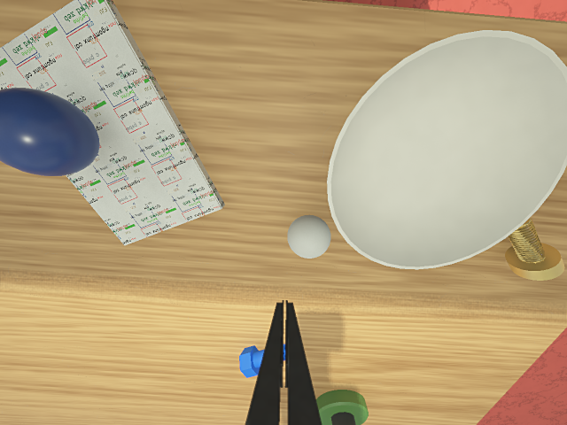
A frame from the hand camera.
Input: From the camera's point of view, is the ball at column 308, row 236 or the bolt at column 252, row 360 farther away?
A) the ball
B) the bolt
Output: B
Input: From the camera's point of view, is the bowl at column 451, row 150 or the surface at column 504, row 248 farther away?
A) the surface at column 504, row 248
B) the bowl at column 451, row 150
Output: A
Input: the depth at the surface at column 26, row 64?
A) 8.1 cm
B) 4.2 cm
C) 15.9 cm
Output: C
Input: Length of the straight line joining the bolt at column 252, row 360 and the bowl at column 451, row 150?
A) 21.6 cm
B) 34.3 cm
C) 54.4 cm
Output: B
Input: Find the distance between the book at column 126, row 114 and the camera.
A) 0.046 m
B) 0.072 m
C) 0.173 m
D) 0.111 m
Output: C
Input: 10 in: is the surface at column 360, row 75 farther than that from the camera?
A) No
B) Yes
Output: A
